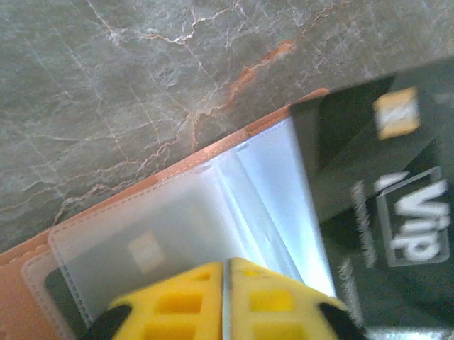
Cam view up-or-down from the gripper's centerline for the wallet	up
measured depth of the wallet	4 inches
